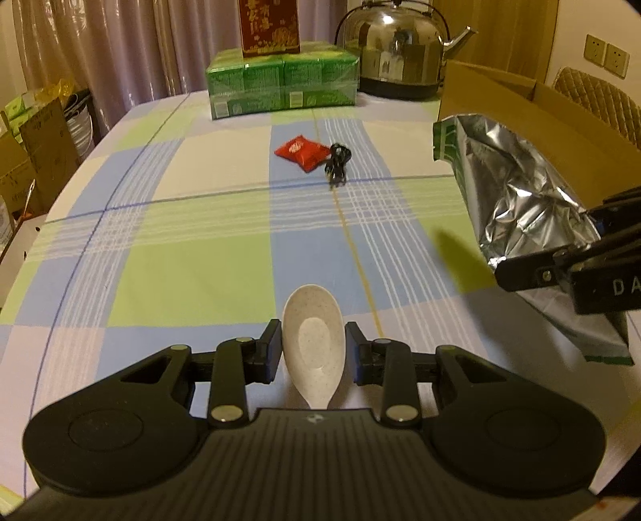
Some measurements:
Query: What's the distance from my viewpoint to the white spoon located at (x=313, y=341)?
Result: 151 mm
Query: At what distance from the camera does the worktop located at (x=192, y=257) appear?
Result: 253 mm
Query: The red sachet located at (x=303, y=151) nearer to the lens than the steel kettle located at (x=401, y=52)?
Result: Yes
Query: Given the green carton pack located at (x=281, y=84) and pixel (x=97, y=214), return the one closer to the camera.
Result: Pixel (x=97, y=214)
